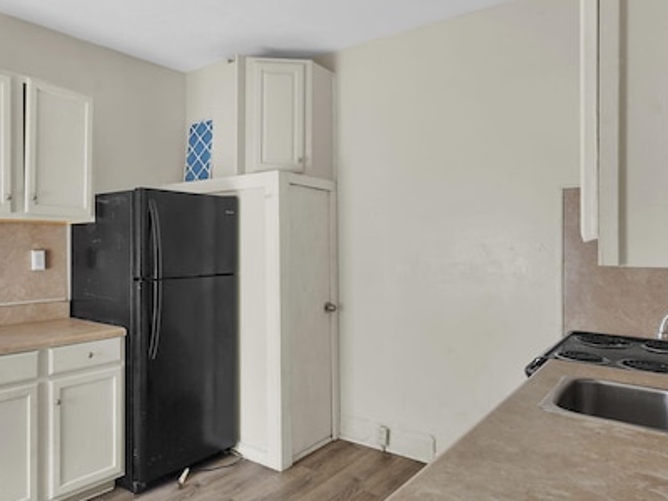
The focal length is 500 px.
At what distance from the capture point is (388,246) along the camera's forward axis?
3234 millimetres

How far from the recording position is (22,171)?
2.29 m

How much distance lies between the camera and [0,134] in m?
2.19

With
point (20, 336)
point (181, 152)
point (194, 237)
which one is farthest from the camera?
point (181, 152)

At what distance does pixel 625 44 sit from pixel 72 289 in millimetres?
2887

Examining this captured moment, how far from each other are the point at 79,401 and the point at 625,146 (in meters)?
2.42

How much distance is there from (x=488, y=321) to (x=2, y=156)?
8.83 feet

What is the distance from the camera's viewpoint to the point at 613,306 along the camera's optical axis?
8.65 ft

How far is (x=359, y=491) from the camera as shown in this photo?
268cm

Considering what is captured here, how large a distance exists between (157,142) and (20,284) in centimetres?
139

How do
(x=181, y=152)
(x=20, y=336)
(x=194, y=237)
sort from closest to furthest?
(x=20, y=336) → (x=194, y=237) → (x=181, y=152)

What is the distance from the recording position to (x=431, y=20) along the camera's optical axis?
3.06m

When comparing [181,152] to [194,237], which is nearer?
[194,237]

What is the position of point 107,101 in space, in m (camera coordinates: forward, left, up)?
(3.09, 1.49, 0.98)

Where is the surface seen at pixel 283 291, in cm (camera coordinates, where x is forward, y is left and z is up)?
(293, 31, -24)

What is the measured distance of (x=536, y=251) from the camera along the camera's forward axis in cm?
282

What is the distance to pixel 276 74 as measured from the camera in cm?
323

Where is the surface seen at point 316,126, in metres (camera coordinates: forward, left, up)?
(3.27, 0.13, 0.81)

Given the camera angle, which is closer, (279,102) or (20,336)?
(20,336)

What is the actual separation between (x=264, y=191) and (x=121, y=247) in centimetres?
91

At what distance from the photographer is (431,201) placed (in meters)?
3.10

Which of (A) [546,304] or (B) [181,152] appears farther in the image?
(B) [181,152]

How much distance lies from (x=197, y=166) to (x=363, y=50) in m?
1.38
